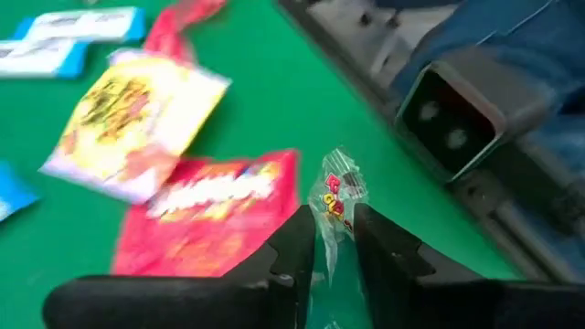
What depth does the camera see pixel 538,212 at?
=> 0.119 meters.
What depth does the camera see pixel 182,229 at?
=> 0.132 meters.
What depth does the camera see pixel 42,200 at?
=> 0.151 meters.
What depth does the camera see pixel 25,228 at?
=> 0.143 meters.
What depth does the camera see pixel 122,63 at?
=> 0.172 meters.
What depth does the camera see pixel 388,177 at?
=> 0.155 meters.
